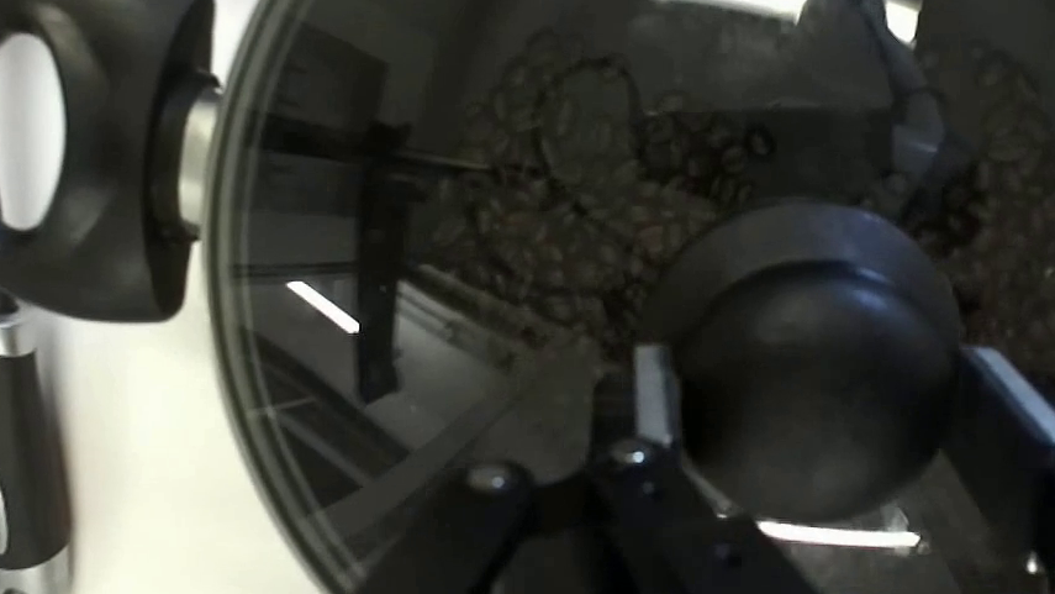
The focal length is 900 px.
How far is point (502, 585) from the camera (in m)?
0.108
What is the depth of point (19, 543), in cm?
33.0
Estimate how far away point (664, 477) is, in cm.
12.1
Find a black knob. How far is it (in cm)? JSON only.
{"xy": [822, 385], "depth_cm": 15.4}
